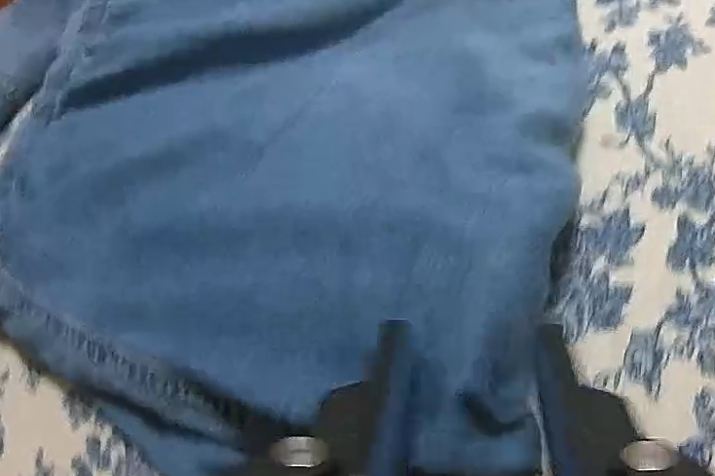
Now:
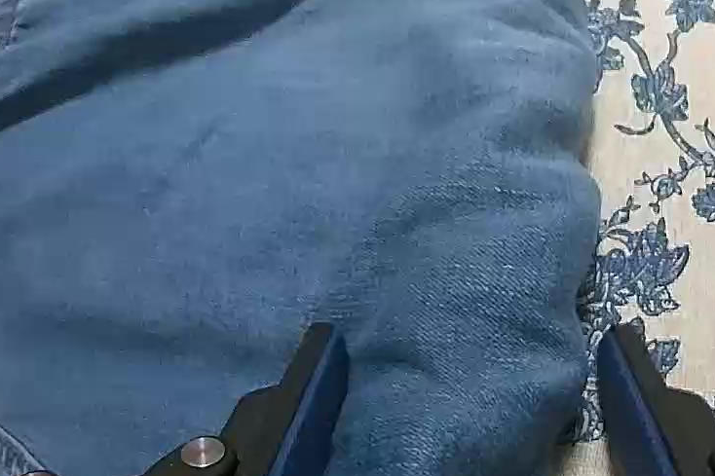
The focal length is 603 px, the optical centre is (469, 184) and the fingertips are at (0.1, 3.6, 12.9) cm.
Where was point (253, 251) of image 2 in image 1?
[327, 221]
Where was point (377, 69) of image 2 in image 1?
[425, 83]
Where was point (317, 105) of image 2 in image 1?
[378, 107]
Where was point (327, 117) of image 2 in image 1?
[386, 118]
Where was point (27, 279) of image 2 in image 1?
[126, 221]
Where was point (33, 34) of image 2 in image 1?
[126, 26]
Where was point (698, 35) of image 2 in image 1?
[670, 76]
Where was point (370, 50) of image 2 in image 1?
[421, 67]
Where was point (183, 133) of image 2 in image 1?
[270, 120]
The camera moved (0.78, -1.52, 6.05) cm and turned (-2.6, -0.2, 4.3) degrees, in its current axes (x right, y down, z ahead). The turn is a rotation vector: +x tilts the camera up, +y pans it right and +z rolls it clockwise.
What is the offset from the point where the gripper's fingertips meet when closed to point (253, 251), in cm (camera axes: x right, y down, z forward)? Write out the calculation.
In image 1: (327, 221)
Lens distortion: too large to triangulate
Depth by eye ≈ 13.6 cm
Right of the camera ≈ -5.1 cm
Down from the camera ≈ 1.6 cm
Offset = (right, down, depth) − fingertips = (-5.1, 1.6, 13.6) − (0.1, 3.6, 12.9) = (-5.2, -2.0, 0.7) cm
Between the fingers? no
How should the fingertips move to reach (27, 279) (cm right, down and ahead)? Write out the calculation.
In image 1: (126, 221)
Lens distortion: too large to triangulate
Depth by eye ≈ 14.3 cm
Right of the camera ≈ -13.2 cm
Down from the camera ≈ 2.9 cm
Offset = (right, down, depth) − fingertips = (-13.2, 2.9, 14.3) − (0.1, 3.6, 12.9) = (-13.3, -0.7, 1.4) cm
Between the fingers? no
